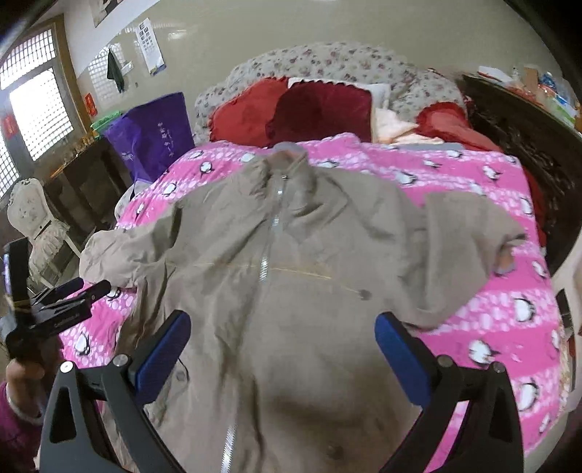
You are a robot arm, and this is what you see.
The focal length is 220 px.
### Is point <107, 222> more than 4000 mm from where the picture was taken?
no

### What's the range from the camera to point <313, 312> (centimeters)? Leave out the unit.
26.5

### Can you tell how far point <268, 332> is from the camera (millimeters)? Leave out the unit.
256

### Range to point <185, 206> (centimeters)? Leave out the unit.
40.6

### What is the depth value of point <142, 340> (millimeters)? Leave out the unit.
265

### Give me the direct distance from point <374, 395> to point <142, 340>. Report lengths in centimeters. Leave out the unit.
31.4

